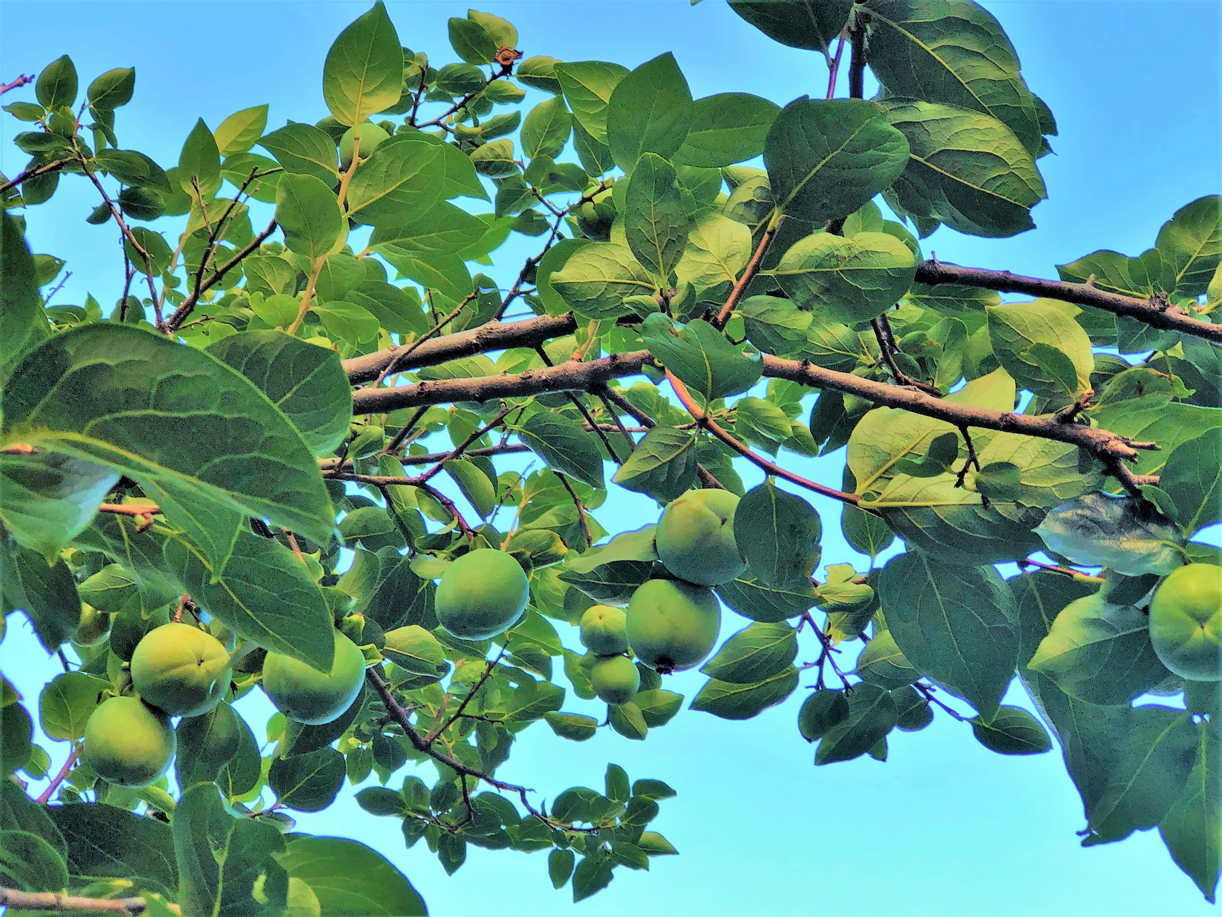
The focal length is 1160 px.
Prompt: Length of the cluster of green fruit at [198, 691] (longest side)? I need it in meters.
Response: I'd put the cluster of green fruit at [198, 691] at 0.147 meters.

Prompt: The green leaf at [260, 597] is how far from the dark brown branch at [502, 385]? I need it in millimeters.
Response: The distance is about 184 millimeters.

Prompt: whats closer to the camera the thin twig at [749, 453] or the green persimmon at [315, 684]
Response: The thin twig is nearer.

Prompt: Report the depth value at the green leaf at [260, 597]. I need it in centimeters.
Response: Roughly 47.4 centimeters.

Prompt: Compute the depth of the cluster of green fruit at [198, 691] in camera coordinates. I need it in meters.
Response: Maybe 0.592 meters.

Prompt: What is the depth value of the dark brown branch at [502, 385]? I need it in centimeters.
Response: I'd estimate 60.5 centimeters.

